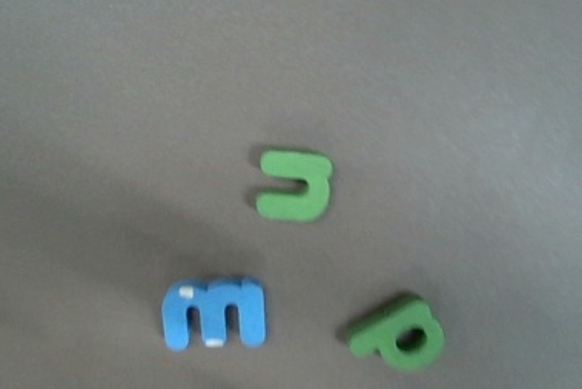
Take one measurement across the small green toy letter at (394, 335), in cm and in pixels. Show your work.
Actual size ≈ 2.7 cm
Edge pixels: (379, 311), (415, 369)
Size in pixels = √((415 - 379)² + (369 - 311)²) = 68 px
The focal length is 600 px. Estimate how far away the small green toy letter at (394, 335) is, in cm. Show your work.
Distance from the camera = focal length · actual size / size in pixels = 600 · 2.7 / 68 = 23.8 cm
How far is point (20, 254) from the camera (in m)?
0.214
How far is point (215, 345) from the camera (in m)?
0.222
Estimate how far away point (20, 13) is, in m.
0.192
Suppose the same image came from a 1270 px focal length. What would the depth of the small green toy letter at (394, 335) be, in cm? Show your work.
Distance from the camera = focal length · actual size / size in pixels = 1270 · 2.7 / 68 = 50.4 cm
